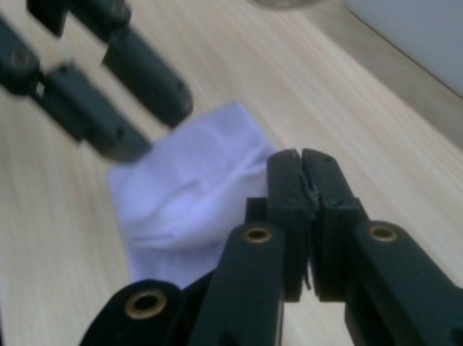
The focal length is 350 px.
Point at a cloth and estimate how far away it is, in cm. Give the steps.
Location: (182, 190)
Edge pixels: (125, 241), (274, 151)
Span in pixels = √((274 − 125)² + (241 − 151)²) = 174 px
True span ≈ 9.2 cm
Depth = focal length × true span ÷ span in pixels = 350 × 9.2 ÷ 174 = 18.5 cm
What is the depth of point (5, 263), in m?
0.174
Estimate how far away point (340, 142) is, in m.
0.202
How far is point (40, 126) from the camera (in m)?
0.221
